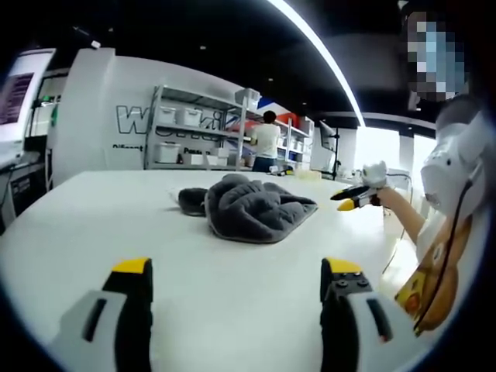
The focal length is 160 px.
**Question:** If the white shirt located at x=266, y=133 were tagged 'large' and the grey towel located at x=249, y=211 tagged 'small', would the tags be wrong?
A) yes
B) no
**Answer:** B

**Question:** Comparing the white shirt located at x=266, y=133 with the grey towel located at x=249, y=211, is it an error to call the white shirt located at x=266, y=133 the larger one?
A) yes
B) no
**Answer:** B

